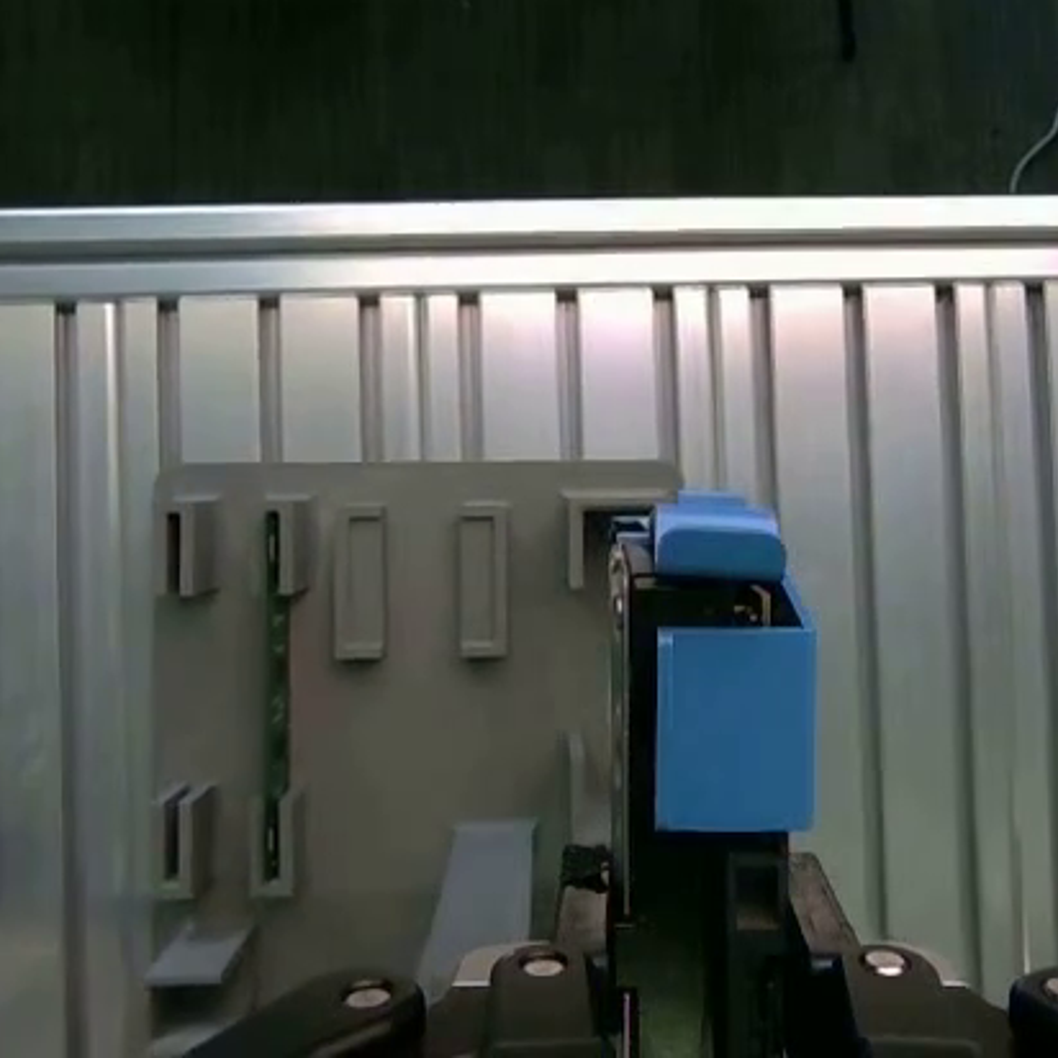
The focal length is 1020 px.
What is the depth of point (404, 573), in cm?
39.3
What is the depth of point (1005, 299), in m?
0.429
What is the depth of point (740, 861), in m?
0.125
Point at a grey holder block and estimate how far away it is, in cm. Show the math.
Location: (188, 807)
Edge pixels: (186, 787), (186, 900)
Size in the image = 900 − 787 = 113 px
Real size ≈ 4.0 cm
Distance from the camera = focal length × real size ÷ size in the image = 1020 × 4.0 ÷ 113 = 36.1 cm
